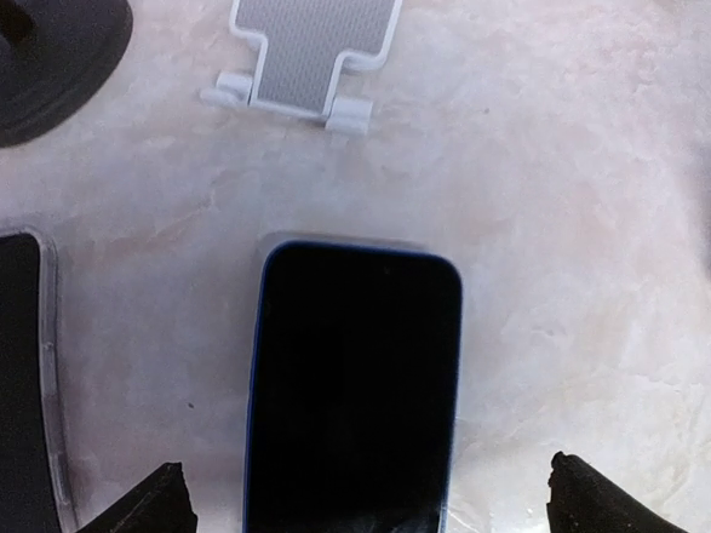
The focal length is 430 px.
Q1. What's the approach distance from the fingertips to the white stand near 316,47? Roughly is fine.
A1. around 0.11 m

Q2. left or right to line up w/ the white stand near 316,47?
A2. left

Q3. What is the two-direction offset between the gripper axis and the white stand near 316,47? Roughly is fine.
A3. left 0.02 m and up 0.10 m

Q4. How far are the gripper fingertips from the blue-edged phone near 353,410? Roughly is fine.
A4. around 0.05 m

